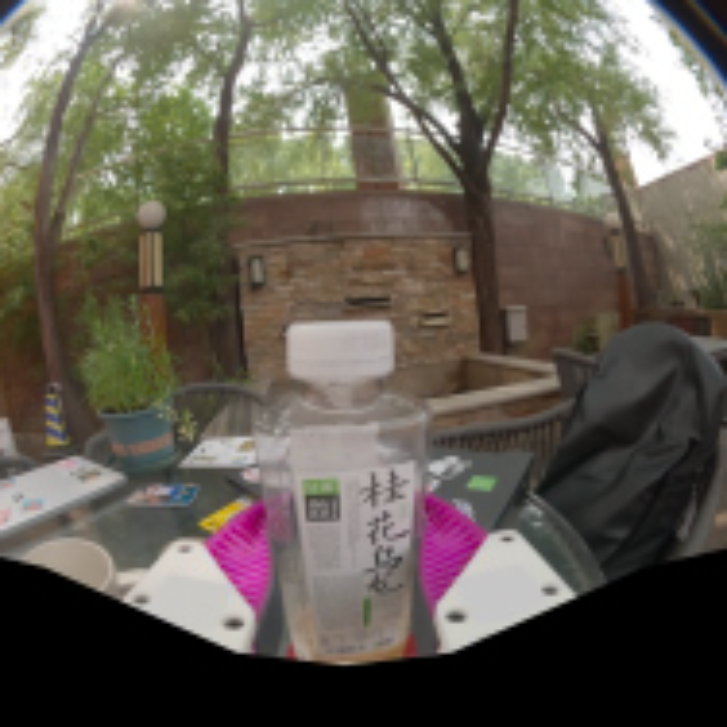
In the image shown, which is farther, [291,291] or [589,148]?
[589,148]

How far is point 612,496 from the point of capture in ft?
1.039

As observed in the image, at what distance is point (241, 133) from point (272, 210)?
1.152 meters

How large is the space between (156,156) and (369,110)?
8.169 ft

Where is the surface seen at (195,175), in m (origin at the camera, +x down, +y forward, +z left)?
(-1.708, 2.440, 1.509)

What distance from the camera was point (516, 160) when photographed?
347.0 cm

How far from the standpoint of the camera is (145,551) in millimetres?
266

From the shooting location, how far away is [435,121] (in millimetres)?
3096

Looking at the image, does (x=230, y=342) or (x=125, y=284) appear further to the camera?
(x=230, y=342)

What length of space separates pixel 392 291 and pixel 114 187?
3029 millimetres

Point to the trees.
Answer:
(377, 44)

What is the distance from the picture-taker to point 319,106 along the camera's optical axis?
3.079 metres

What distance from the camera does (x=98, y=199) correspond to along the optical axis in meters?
2.185

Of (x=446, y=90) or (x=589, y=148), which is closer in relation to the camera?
(x=446, y=90)

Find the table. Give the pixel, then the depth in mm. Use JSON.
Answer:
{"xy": [152, 531], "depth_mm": 310}

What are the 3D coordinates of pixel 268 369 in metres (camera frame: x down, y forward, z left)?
(0.057, 3.148, 0.904)

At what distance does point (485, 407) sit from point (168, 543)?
1.887 meters

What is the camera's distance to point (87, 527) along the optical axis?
0.279 meters

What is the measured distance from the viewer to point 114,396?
457mm
